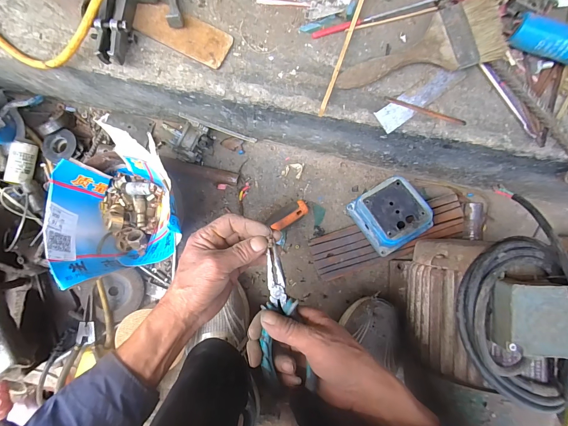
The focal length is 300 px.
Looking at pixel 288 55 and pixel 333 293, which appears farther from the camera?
pixel 333 293

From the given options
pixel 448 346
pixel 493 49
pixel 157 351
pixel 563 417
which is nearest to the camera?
pixel 157 351

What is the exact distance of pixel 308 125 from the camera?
40.4 cm

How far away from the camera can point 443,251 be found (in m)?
0.401

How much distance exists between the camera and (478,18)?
0.338m

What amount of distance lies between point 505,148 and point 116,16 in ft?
1.579

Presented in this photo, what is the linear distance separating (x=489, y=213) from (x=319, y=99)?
399 millimetres

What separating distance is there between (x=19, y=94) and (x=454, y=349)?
0.775 meters

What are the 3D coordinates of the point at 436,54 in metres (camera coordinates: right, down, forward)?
(0.171, -0.179, 0.341)

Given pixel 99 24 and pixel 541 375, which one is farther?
pixel 541 375

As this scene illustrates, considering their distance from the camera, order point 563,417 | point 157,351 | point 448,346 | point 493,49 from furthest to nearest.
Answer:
point 563,417 → point 448,346 → point 493,49 → point 157,351

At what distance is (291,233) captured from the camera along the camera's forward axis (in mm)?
524

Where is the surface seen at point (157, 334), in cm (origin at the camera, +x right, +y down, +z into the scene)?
(-12.8, 12.2, 29.9)

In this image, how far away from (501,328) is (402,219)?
0.608 ft

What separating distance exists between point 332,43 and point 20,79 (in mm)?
473

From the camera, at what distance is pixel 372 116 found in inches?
14.12

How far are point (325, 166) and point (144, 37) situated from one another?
12.91 inches

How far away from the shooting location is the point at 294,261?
1.711ft

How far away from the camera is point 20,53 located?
0.357 meters

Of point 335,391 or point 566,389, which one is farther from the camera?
point 566,389

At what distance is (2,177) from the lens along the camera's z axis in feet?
1.576

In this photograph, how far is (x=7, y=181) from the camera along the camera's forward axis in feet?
1.567

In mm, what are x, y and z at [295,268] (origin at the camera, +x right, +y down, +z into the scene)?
(20, 97, 522)
